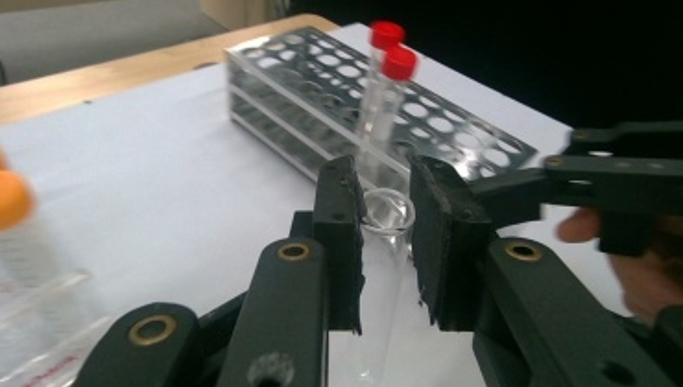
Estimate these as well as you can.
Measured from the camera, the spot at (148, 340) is 2.3 in away.
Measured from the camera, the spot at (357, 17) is 54.2 in away.
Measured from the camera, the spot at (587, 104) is 35.8 in away.
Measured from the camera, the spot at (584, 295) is 2.4 in away.
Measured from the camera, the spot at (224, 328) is 2.8 in away.
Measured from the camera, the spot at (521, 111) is 18.7 in away.
